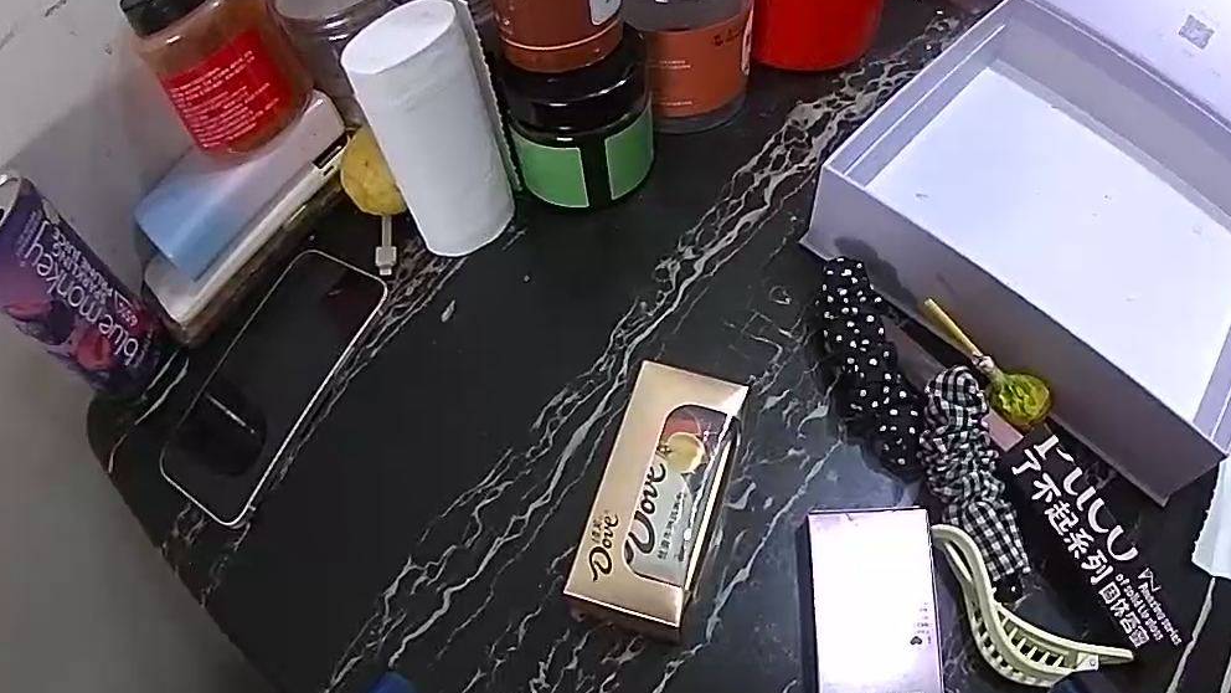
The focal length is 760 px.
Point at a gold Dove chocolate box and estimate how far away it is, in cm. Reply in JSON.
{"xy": [658, 517], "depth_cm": 27.8}
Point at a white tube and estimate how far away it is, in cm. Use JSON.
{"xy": [428, 126], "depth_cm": 28.4}
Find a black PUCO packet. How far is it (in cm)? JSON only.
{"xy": [1098, 542], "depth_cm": 28.9}
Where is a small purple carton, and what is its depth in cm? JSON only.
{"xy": [875, 622], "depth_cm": 28.8}
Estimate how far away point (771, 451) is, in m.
0.331
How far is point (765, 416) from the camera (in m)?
0.337
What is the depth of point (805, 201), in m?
0.385
